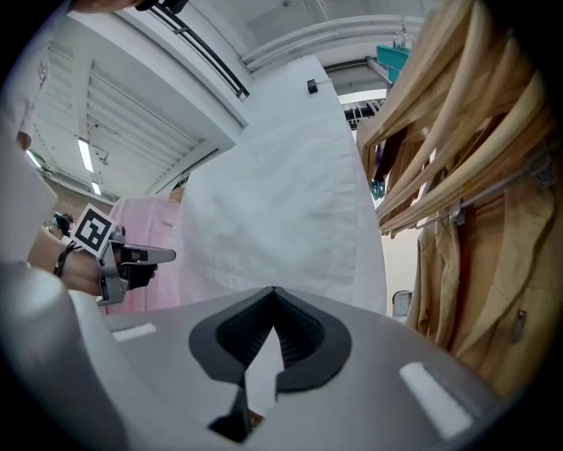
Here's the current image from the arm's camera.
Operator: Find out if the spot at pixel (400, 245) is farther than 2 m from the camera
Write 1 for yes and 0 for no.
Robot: 0
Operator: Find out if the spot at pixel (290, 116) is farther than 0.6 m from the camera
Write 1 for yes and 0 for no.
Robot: 1
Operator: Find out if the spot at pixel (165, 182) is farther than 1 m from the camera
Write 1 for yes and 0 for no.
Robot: 1
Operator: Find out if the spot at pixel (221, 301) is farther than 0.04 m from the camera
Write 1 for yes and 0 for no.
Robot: 1
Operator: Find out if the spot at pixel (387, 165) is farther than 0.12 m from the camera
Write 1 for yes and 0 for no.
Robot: 1
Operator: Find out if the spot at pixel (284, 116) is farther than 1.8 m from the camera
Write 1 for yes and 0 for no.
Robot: 0
